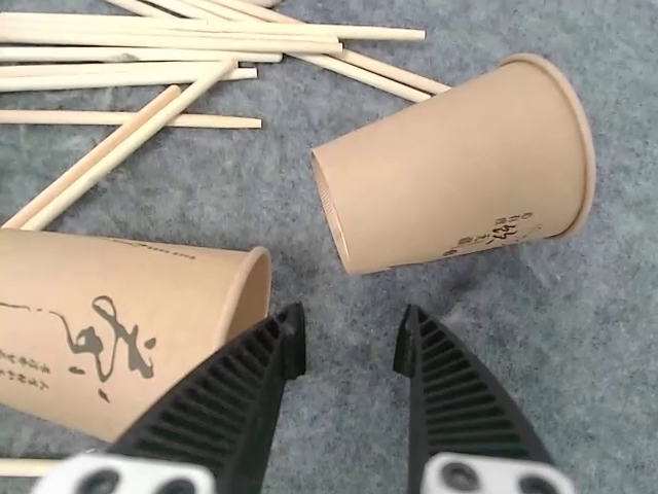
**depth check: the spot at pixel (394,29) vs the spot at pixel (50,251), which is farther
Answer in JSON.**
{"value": "spot at pixel (394,29)"}

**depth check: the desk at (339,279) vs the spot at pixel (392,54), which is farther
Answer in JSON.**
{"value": "spot at pixel (392,54)"}

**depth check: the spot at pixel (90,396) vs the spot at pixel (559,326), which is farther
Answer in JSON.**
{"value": "spot at pixel (559,326)"}

